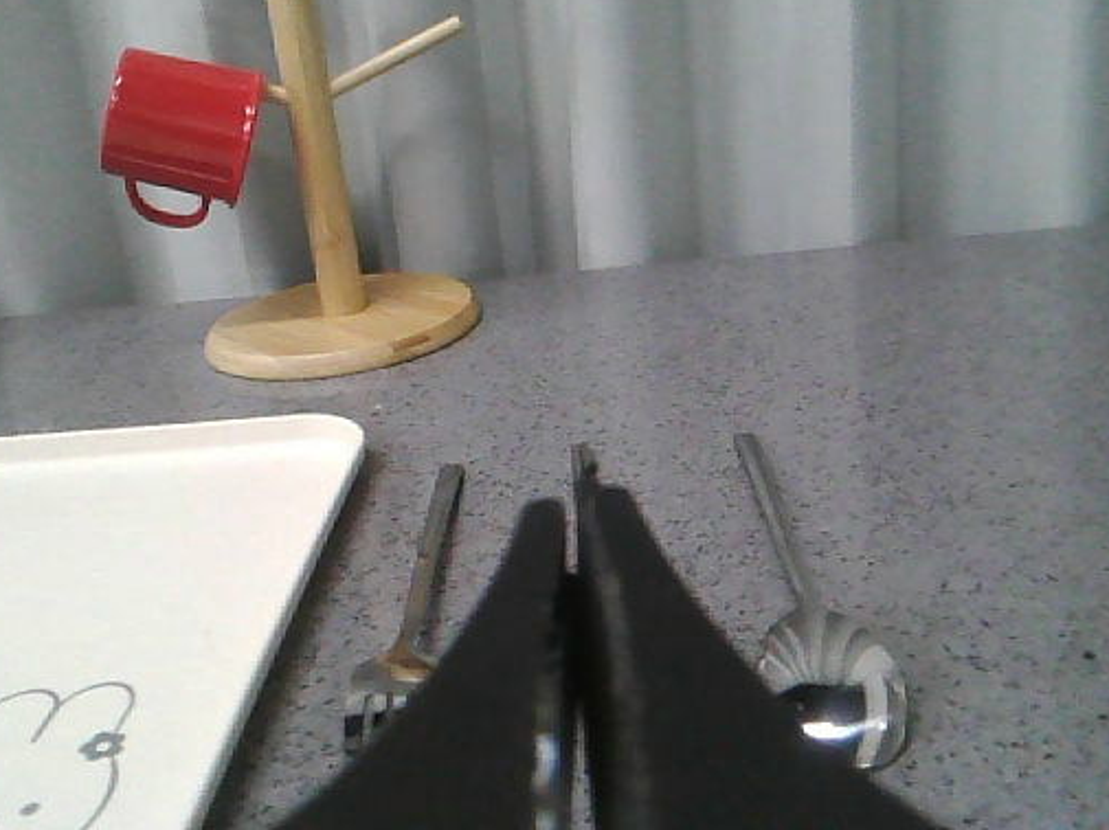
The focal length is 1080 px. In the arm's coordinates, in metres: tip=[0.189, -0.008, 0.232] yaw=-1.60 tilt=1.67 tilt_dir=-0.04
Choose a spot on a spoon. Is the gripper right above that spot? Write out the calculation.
Spoon: pixel (842, 681)
Where the gripper would land: below the image
Error right in the image ≈ 0.055 m
Error up in the image ≈ 0.139 m
Image right, in the arm's axes = (cos(yaw), sin(yaw)) = (cos(-1.60), sin(-1.60)) = (-0.029, -1.000)
Image up, in the arm's axes = (-sin(yaw), cos(yaw)) = (1.000, -0.029)
Move = error right · image right + error up · image up = 0.055 · (-0.029, -1.000) + 0.139 · (1.000, -0.029) = (0.137, -0.059) m
Target = tip + move = (0.189, -0.008) + (0.137, -0.059) = (0.326, -0.067) m
Length of the move = √(0.137² + (-0.059)²) = 0.149 m
Lined up (within 0.02 m)? 0.149 ≥ 0.02, so no
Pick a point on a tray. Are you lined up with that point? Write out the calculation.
Tray: pixel (80, 593)
Where the gripper would land: below the image
Error right in the image ≈ -0.180 m
Error up in the image ≈ 0.220 m
Image right, in the arm's axes = (cos(yaw), sin(yaw)) = (cos(-1.60), sin(-1.60)) = (-0.029, -1.000)
Image up, in the arm's axes = (-sin(yaw), cos(yaw)) = (1.000, -0.029)
Move = error right · image right + error up · image up = -0.180 · (-0.029, -1.000) + 0.220 · (1.000, -0.029) = (0.225, 0.174) m
Target = tip + move = (0.189, -0.008) + (0.225, 0.174) = (0.414, 0.166) m
Length of the move = √(0.225² + 0.174²) = 0.284 m
Lined up (within 0.02 m)? 0.284 ≥ 0.02, so no
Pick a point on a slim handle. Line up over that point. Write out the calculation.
Slim handle: pixel (749, 451)
Where the gripper would land: below the image
Error right in the image ≈ 0.054 m
Error up in the image ≈ 0.280 m
Image right, in the arm's axes = (cos(yaw), sin(yaw)) = (cos(-1.60), sin(-1.60)) = (-0.029, -1.000)
Image up, in the arm's axes = (-sin(yaw), cos(yaw)) = (1.000, -0.029)
Move = error right · image right + error up · image up = 0.054 · (-0.029, -1.000) + 0.280 · (1.000, -0.029) = (0.278, -0.062) m
Target = tip + move = (0.189, -0.008) + (0.278, -0.062) = (0.467, -0.070) m
Length of the move = √(0.278² + (-0.062)²) = 0.285 m
Lined up already (within 0.02 m)? 0.285 ≥ 0.02, so no
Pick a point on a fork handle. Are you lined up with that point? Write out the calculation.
Fork handle: pixel (451, 473)
Where the gripper would land: below the image
Error right in the image ≈ -0.062 m
Error up in the image ≈ 0.288 m
Image right, in the arm's axes = (cos(yaw), sin(yaw)) = (cos(-1.60), sin(-1.60)) = (-0.029, -1.000)
Image up, in the arm's axes = (-sin(yaw), cos(yaw)) = (1.000, -0.029)
Move = error right · image right + error up · image up = -0.062 · (-0.029, -1.000) + 0.288 · (1.000, -0.029) = (0.290, 0.054) m
Target = tip + move = (0.189, -0.008) + (0.290, 0.054) = (0.479, 0.046) m
Length of the move = √(0.290² + 0.054²) = 0.295 m
Lined up (within 0.02 m)? 0.295 ≥ 0.02, so no
